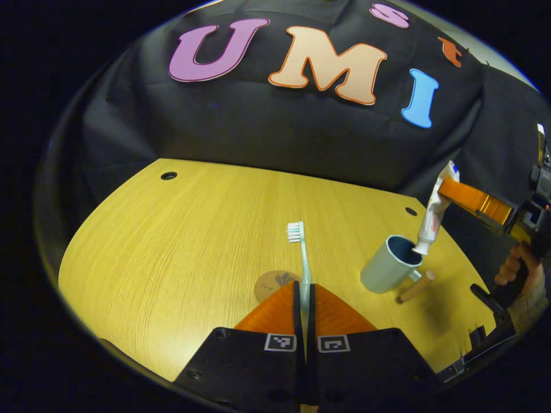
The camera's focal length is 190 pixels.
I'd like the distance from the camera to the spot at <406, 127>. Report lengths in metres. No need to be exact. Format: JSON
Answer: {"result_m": 0.47}
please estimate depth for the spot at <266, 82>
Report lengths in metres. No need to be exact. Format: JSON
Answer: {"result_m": 0.42}
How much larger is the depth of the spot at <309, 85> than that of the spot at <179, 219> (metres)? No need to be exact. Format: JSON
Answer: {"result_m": 0.07}
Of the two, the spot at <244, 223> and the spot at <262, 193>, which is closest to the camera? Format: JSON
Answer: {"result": "spot at <244, 223>"}
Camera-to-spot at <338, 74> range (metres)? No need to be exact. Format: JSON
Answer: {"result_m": 0.39}
